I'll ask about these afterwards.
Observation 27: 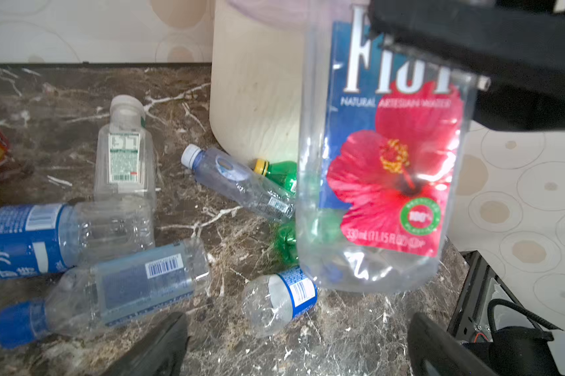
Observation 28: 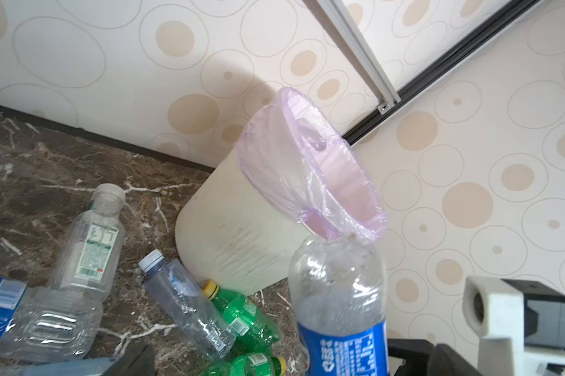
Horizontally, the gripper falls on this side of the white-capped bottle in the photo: right
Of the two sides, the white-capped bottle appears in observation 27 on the left.
